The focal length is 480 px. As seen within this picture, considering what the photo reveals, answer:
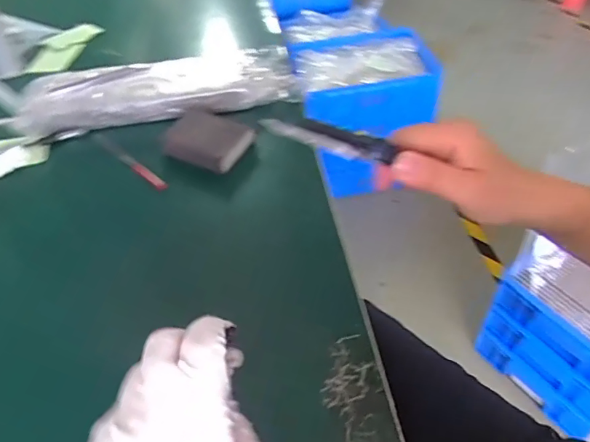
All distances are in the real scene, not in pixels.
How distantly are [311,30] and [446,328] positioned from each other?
104.6cm

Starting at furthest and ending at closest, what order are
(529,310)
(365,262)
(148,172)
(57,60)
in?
(365,262)
(529,310)
(57,60)
(148,172)

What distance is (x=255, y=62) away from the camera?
663 mm

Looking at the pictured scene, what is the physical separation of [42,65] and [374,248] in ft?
2.71

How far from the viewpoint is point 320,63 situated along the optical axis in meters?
1.34

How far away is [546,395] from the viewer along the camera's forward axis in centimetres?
97.9

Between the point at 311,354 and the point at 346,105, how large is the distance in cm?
91.5

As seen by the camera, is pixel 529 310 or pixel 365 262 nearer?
pixel 529 310

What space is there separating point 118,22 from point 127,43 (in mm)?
83

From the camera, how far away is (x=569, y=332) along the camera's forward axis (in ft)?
2.81

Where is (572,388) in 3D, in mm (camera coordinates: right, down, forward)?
(529, 320, 913)

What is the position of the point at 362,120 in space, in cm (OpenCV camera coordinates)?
(19.2, -28.6, 136.0)

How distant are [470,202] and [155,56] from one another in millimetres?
1463

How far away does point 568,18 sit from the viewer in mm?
1934

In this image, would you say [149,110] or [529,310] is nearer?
[149,110]

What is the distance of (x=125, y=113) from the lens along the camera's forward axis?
0.62 metres

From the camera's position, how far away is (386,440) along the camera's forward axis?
0.36 m

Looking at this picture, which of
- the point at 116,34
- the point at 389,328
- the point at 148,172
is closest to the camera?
the point at 148,172

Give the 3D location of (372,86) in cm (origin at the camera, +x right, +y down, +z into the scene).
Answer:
(20.9, -35.9, 128.2)

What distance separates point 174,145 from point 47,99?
0.640ft

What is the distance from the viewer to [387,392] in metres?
0.38

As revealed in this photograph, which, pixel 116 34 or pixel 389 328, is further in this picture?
pixel 116 34

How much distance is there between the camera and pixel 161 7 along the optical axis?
1368 mm
